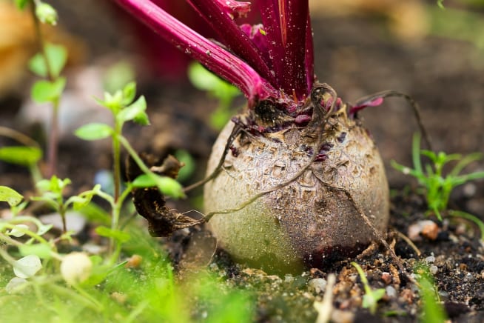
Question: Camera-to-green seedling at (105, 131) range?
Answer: Close to 31.7 cm.

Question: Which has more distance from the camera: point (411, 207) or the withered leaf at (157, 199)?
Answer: That's point (411, 207).

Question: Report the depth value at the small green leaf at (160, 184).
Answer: 30.2 cm or so.

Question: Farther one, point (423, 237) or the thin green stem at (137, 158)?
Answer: Point (423, 237).

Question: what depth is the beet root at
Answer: Approximately 34.6 cm.

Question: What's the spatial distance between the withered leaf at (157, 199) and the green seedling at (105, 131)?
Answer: approx 4.3 cm

